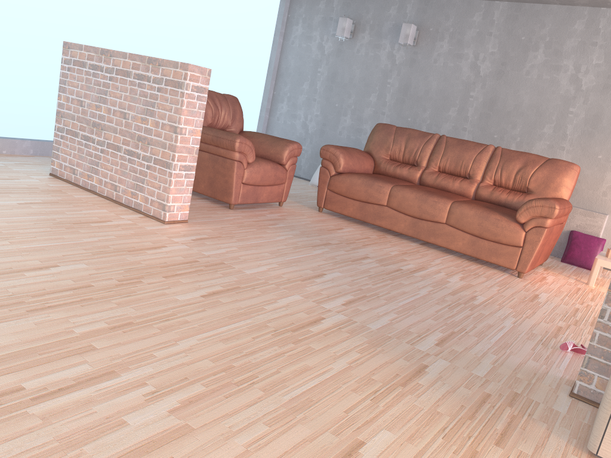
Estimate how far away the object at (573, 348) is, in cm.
272.5
